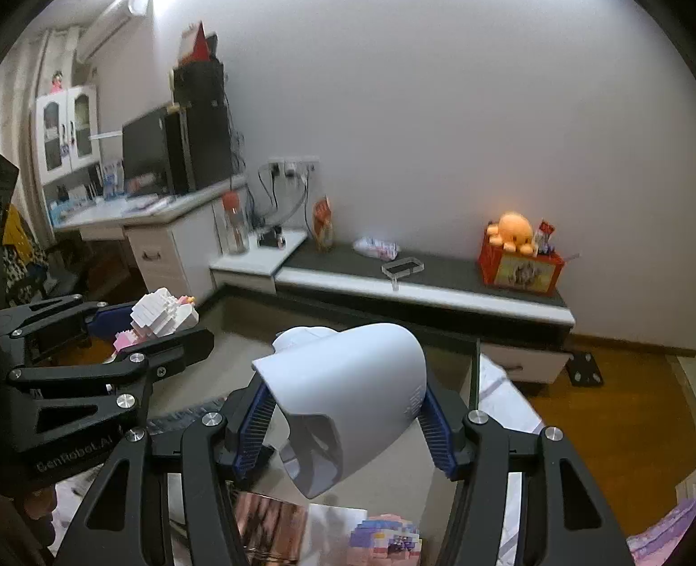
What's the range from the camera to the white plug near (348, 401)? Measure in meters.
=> ~0.079 m
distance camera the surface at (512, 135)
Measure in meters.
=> ~0.837 m
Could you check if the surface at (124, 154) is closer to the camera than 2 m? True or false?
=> true
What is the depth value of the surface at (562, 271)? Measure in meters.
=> ~1.047 m
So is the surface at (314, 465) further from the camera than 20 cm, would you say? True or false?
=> false
